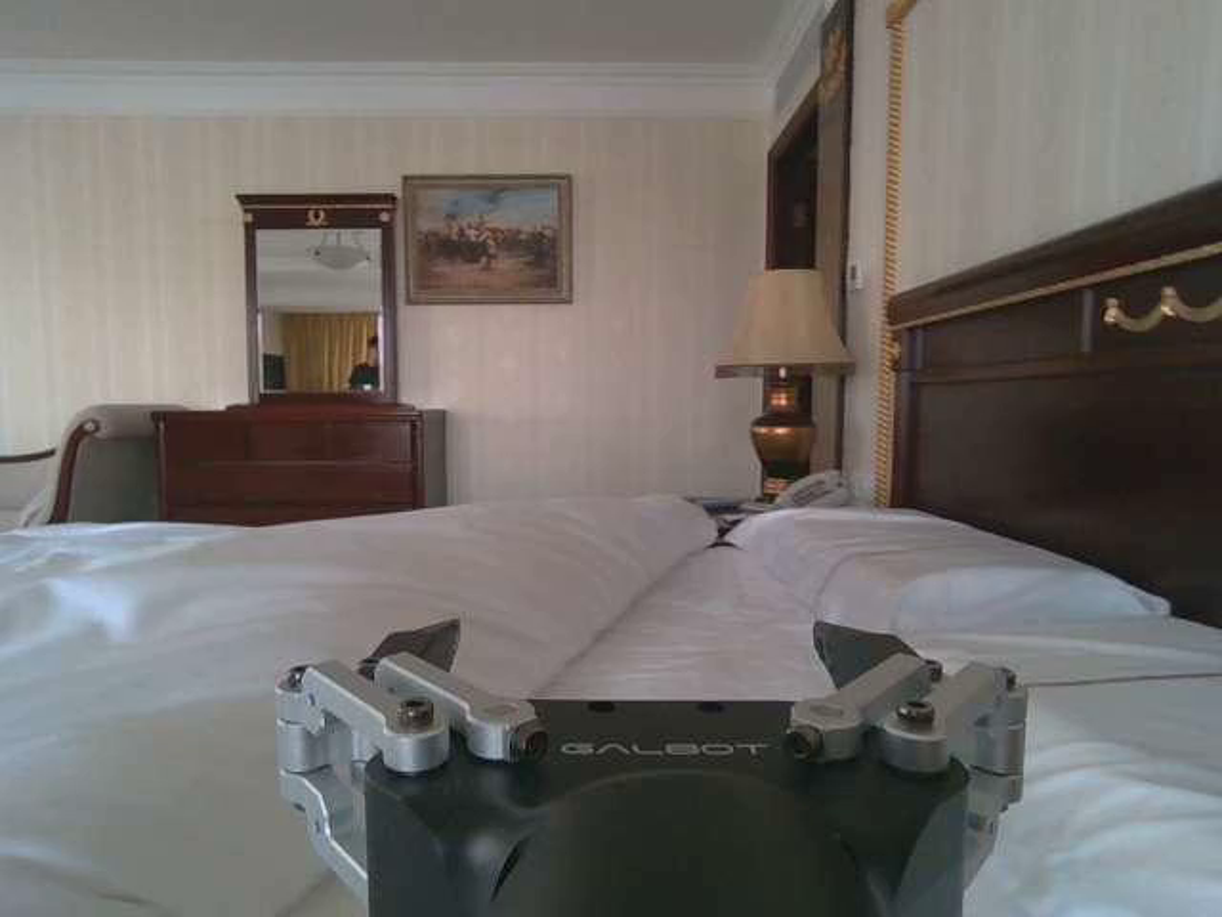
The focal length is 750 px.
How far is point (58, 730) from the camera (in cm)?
44.9
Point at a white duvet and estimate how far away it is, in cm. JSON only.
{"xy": [149, 635], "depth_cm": 56.9}
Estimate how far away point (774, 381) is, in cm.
237.9
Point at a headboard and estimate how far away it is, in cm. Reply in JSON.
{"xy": [1058, 373], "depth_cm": 122.9}
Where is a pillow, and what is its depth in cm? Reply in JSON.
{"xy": [867, 568], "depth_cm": 114.7}
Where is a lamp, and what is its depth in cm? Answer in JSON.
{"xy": [787, 339], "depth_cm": 220.0}
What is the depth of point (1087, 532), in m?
1.164
